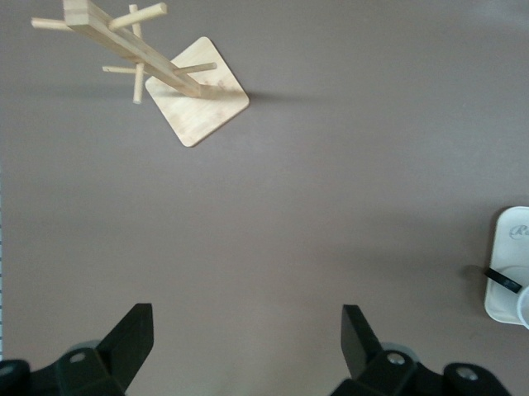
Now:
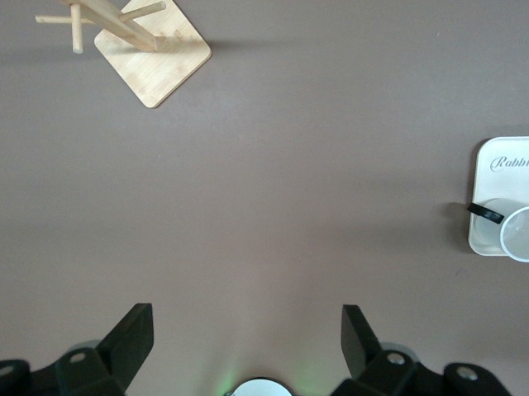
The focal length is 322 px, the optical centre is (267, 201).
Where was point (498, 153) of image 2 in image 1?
[518, 222]
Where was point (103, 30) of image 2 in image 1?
[154, 75]
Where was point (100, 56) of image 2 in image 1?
[148, 97]
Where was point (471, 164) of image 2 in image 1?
[491, 229]
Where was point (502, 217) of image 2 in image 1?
[520, 287]
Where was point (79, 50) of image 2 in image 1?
[138, 102]
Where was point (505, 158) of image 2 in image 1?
[525, 227]
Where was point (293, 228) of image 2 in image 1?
[309, 273]
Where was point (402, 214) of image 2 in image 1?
[418, 271]
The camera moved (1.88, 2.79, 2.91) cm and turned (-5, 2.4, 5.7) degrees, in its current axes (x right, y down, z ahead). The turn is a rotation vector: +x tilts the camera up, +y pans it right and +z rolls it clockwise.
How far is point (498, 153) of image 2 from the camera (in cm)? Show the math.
In image 1: (518, 222)
Lens distortion: small
With the camera's turn undone = (518, 222) rotated by (5, -2.4, -5.7) degrees = (497, 170)
Shift in y = 170 − 153 = 17 px
Pixels from centre = 170 − 201 = -31 px
Depth = (focal length × move down − pixels from centre × move ahead) ÷ shift = (322 × 2.79 − (-31) × 2.91) ÷ 17 = (898.38 − (-90.21)) ÷ 17 = 988.59 ÷ 17 = 58.2 cm
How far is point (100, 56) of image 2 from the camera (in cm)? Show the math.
In image 1: (148, 97)
Lens distortion: small
With the camera's turn undone = (148, 97) rotated by (5, -2.4, -5.7) degrees = (117, 77)
Shift in y = 77 − 56 = 21 px
Pixels from centre = 77 − 201 = -124 px
Depth = (focal length × move down − pixels from centre × move ahead) ÷ shift = (322 × 2.79 − (-124) × 2.91) ÷ 21 = (898.38 − (-360.84)) ÷ 21 = 1259.22 ÷ 21 = 60.0 cm
